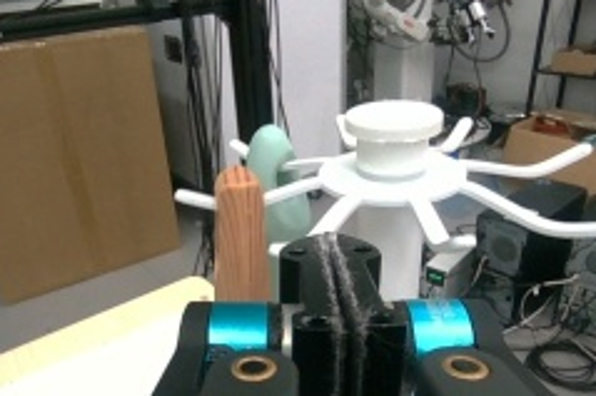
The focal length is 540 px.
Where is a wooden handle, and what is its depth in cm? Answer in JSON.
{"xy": [240, 255], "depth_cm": 14.1}
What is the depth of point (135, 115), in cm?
200.7
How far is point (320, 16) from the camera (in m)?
2.32
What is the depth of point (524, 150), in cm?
249.0
